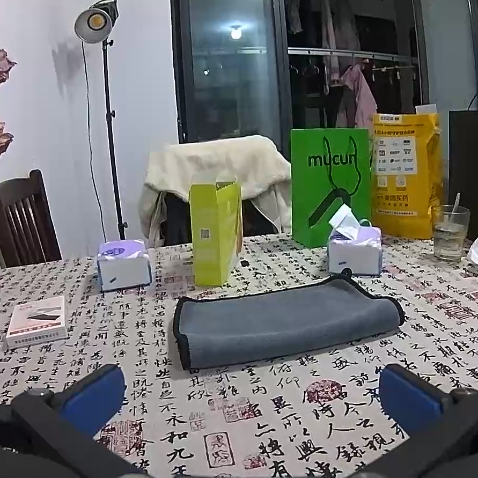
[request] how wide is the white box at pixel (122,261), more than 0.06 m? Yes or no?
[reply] yes
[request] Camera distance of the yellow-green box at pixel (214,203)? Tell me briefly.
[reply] In camera coordinates, the yellow-green box at pixel (214,203) has a depth of 66.4 cm.
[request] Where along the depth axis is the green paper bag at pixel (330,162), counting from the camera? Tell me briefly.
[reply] Along the camera's viewing axis, the green paper bag at pixel (330,162) is 86.3 cm out.
